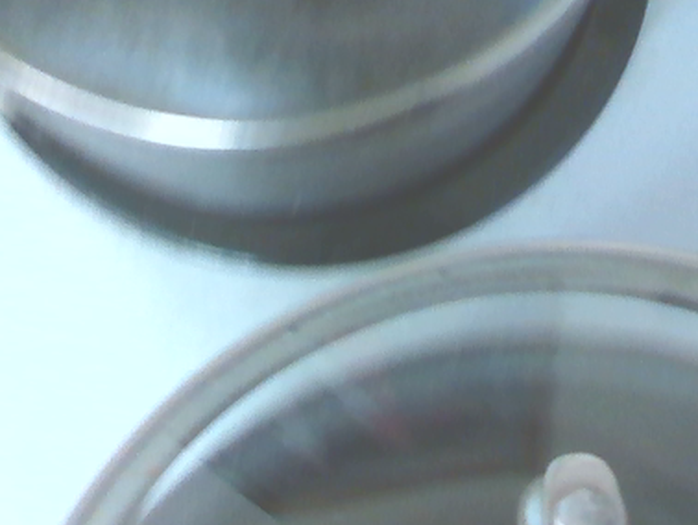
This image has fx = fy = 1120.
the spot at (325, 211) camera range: 300 mm
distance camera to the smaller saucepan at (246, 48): 222 mm
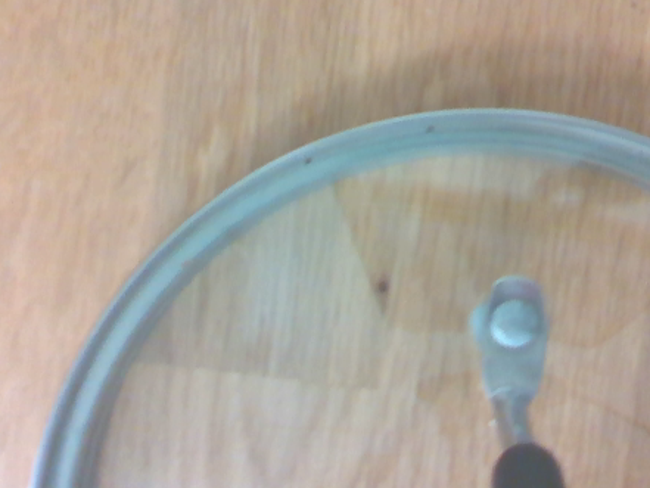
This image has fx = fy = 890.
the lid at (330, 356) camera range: 187 mm
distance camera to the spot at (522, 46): 185 mm
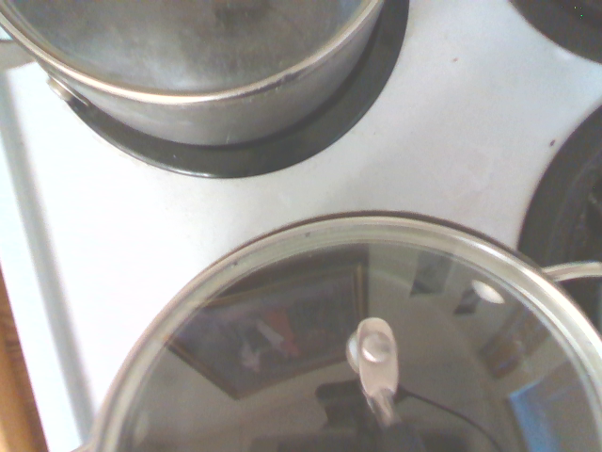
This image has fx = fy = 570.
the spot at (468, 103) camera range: 311 mm
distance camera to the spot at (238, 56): 206 mm
